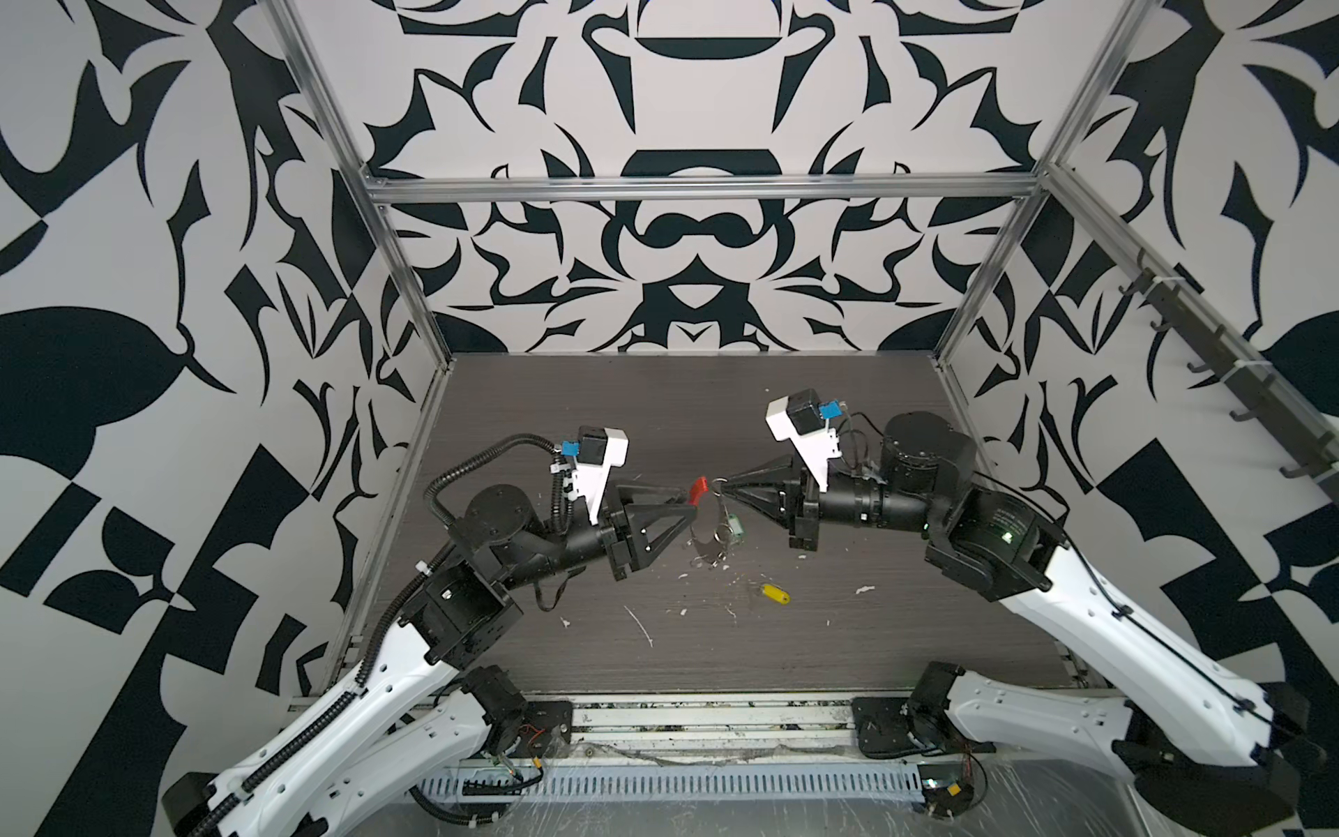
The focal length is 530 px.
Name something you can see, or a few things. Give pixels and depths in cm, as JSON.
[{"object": "white slotted cable duct", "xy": [592, 780], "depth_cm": 71.6}, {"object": "aluminium base rail", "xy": [600, 728], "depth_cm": 76.4}, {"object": "green lit circuit board", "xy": [942, 781], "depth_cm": 72.8}]
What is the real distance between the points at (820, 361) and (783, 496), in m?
0.775
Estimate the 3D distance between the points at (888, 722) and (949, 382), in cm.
79.0
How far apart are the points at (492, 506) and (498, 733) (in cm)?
36.3
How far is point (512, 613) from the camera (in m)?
0.502
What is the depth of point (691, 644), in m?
0.830
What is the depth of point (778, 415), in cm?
47.9
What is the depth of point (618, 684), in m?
0.794
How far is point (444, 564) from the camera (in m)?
0.520
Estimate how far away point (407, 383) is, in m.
1.129
